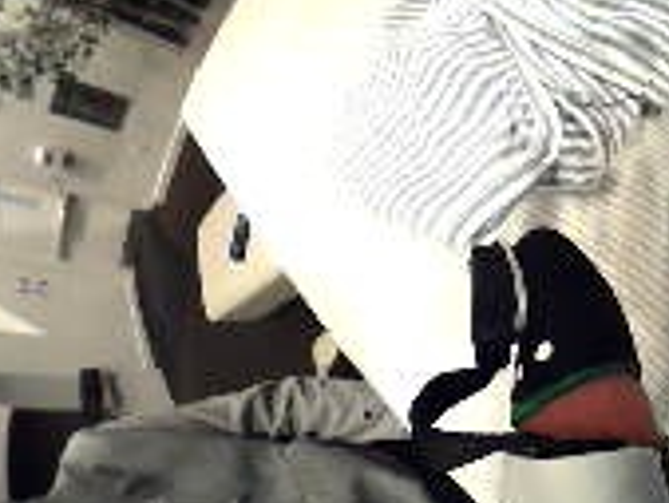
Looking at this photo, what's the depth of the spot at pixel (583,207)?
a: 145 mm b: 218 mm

a

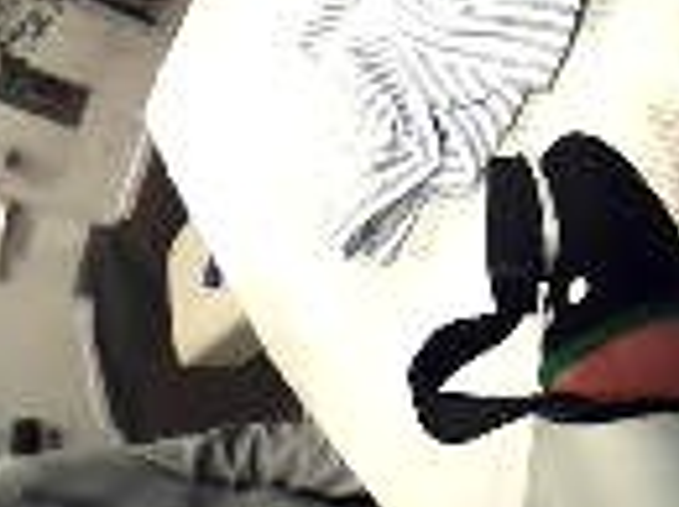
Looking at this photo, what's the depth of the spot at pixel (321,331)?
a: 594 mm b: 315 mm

b

